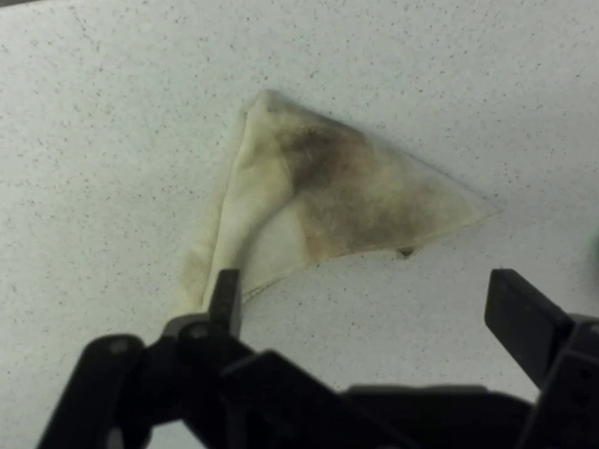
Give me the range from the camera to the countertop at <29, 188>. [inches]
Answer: Roughly 11.9 inches
